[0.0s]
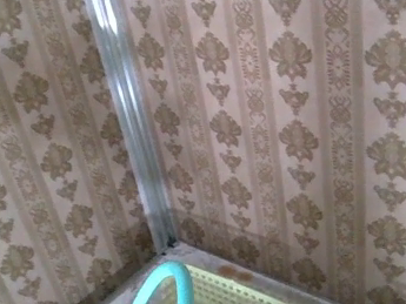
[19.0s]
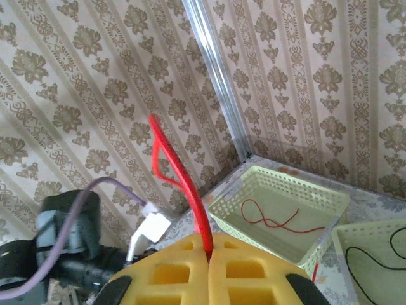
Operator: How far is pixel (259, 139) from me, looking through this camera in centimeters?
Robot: Approximately 90.3 cm.
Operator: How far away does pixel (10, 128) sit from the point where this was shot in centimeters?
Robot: Approximately 54.7 cm.
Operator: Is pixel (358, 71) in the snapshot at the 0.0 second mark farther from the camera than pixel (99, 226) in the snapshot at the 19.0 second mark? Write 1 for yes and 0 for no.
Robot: 1
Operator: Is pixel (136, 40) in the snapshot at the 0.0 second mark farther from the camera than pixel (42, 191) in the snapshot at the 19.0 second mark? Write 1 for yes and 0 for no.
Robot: 1
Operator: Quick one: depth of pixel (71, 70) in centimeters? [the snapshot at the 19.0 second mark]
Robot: Approximately 58.9 cm.
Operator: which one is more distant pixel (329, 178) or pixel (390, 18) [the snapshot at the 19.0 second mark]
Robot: Pixel (329, 178).
